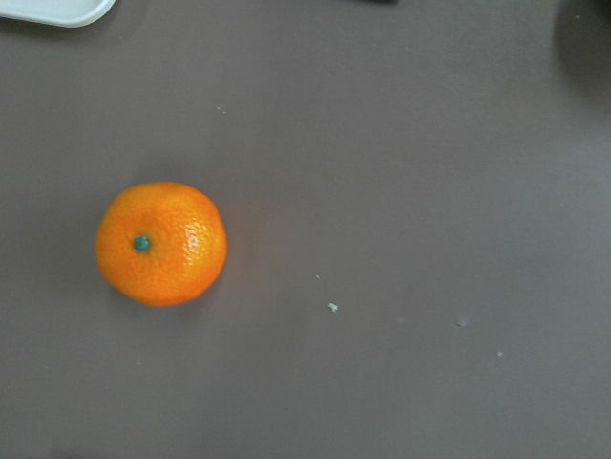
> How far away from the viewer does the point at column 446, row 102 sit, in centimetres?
27.1 cm.
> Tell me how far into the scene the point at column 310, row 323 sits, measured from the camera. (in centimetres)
27.5 cm.
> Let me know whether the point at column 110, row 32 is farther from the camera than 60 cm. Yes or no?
No.
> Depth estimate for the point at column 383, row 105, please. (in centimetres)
27.6 cm.
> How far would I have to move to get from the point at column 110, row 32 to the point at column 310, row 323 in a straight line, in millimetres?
239 mm.
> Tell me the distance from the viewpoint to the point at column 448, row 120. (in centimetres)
27.1 cm.
